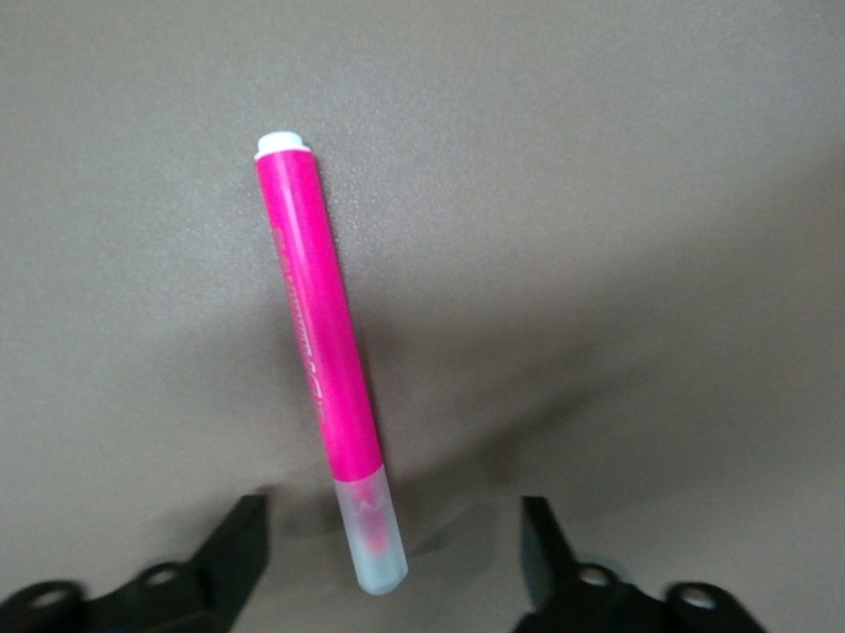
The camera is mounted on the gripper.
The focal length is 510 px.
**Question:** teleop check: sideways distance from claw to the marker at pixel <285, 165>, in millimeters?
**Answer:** It comes to 25 mm to the left.

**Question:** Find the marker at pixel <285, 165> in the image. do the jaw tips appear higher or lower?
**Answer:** In the image, the jaw tips appear lower than the marker at pixel <285, 165>.

